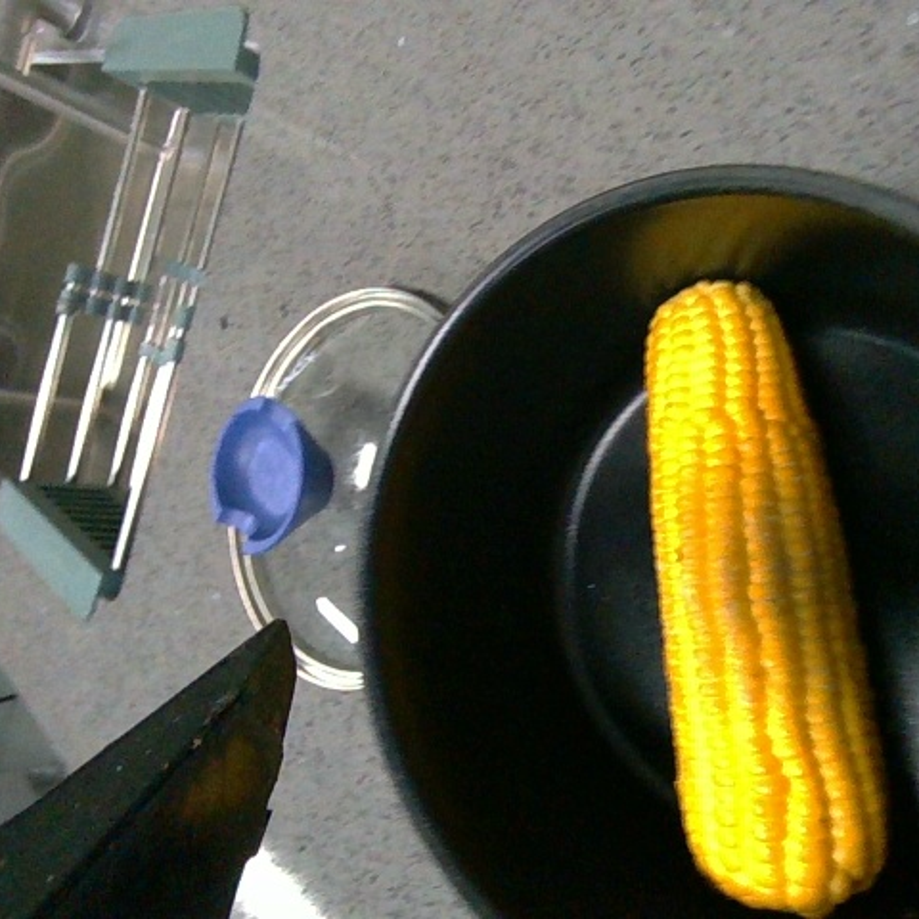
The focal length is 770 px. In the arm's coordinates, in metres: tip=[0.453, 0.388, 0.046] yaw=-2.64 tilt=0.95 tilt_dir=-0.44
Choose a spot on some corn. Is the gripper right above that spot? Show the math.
Corn: pixel (753, 594)
Spot straight below the gripper: (842, 633)
Error right in the image ≈ -0.017 m
Error up in the image ≈ 0.008 m
Image right, in the arm's axes = (cos(yaw), sin(yaw)) = (cos(-2.64), sin(-2.64)) = (-0.877, -0.481)
Image up, in the arm's axes = (-sin(yaw), cos(yaw)) = (0.481, -0.877)
Move = error right · image right + error up · image up = -0.017 · (-0.877, -0.481) + 0.008 · (0.481, -0.877) = (0.019, 0.001) m
New position = tip + move = (0.453, 0.388) + (0.019, 0.001) = (0.472, 0.389) m
Length of the move = √(0.019² + 0.001²) = 0.019 m
Lined up (within 0.02 m)? 0.019 < 0.02, so yes
